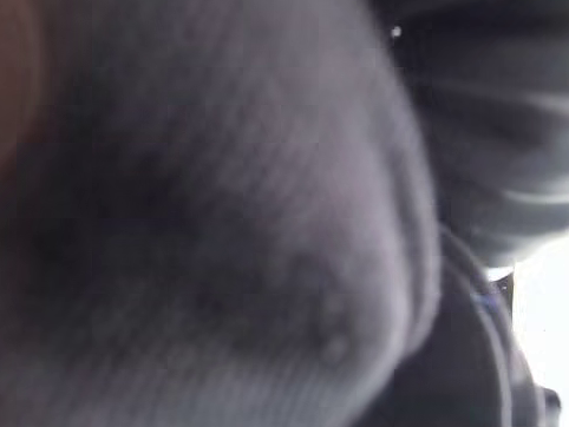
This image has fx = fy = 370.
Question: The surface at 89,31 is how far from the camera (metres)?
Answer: 0.055 metres

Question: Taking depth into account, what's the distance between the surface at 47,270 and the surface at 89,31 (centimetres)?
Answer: 3.4 centimetres

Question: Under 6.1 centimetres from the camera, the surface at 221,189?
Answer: yes

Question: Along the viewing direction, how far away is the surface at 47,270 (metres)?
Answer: 0.042 metres

